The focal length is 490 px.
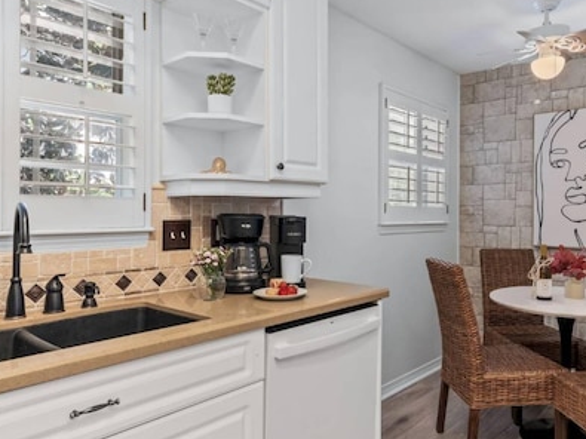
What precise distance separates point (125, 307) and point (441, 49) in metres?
2.92

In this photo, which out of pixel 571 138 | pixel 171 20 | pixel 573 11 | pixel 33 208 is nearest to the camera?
pixel 33 208

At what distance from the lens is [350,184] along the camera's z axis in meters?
3.15

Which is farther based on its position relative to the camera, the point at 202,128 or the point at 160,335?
the point at 202,128

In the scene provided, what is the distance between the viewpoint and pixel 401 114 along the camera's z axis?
11.7ft

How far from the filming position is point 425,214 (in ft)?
12.4

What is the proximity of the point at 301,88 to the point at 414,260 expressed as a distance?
6.10 feet

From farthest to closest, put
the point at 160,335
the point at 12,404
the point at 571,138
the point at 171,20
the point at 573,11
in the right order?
the point at 571,138, the point at 573,11, the point at 171,20, the point at 160,335, the point at 12,404

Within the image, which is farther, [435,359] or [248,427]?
[435,359]

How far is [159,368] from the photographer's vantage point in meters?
1.47

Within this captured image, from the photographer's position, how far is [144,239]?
2.18 meters

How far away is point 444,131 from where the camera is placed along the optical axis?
4.02 metres

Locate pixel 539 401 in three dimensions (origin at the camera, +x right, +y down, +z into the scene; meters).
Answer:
(1.23, 0.91, 2.33)

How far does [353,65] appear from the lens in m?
3.17

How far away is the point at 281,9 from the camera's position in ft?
7.39

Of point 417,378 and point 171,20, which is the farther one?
point 417,378

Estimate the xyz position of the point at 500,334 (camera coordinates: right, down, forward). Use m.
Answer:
(1.35, 0.75, 3.06)

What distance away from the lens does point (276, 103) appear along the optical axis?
7.41 ft

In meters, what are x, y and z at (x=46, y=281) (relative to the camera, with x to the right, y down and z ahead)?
(-0.87, 0.22, 1.90)

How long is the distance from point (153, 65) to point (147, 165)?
1.39 feet

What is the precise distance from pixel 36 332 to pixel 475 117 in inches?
142

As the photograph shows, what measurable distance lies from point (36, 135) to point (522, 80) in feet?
11.4

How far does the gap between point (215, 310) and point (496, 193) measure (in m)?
2.96
